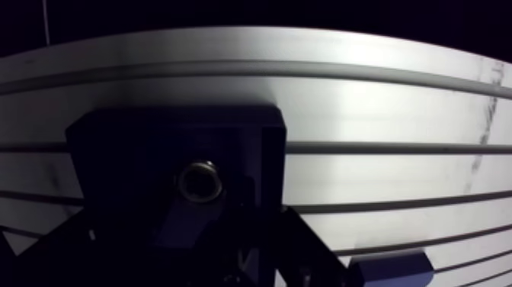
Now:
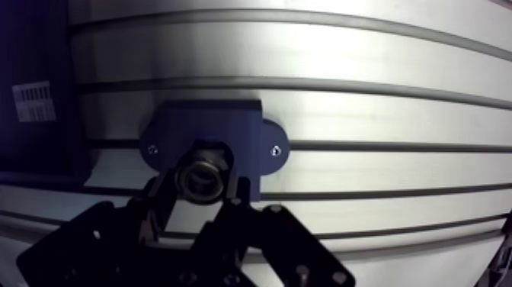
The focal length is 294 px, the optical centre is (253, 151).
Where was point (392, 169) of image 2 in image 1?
[479, 270]
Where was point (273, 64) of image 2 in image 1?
[441, 231]
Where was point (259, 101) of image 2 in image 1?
[426, 255]
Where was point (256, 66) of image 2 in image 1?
[431, 234]
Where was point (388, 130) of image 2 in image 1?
[486, 252]
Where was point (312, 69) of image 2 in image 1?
[461, 230]
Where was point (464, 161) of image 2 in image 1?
out of view
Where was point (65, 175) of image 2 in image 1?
out of view
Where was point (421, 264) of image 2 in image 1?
out of view
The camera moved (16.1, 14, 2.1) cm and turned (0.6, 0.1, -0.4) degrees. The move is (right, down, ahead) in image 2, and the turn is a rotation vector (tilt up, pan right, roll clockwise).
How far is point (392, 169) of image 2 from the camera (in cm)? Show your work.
In image 1: (479, 270)
Lens distortion: too large to triangulate
Depth by eye ≈ 24.3 cm
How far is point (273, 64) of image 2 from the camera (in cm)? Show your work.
In image 1: (441, 231)
Lens distortion: too large to triangulate
Depth by eye ≈ 20.3 cm
